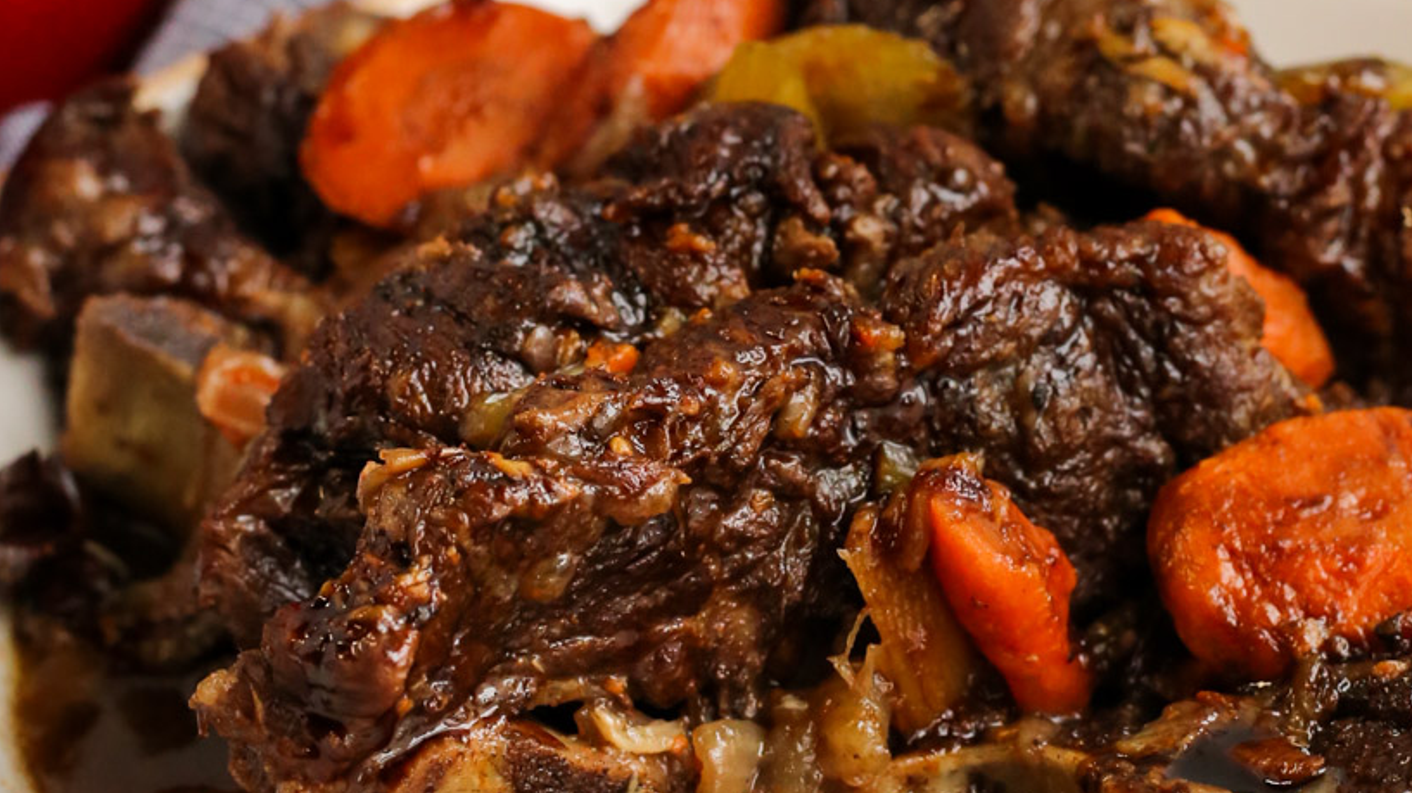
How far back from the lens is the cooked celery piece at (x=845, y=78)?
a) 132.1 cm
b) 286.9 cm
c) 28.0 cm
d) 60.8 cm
d
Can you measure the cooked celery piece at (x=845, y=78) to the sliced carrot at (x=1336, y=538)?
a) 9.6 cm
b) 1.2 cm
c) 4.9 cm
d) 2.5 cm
a
